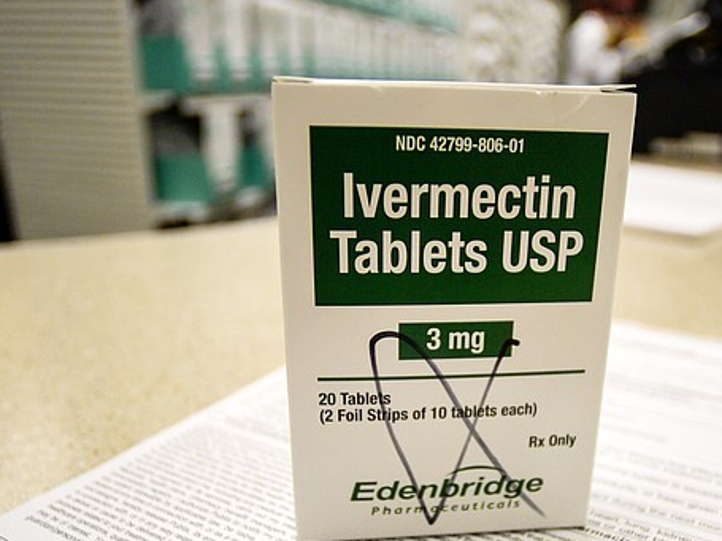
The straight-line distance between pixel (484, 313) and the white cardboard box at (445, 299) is 1.0cm.
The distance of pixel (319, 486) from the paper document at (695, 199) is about 51.9cm.
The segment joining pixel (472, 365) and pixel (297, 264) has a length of 4.5cm.
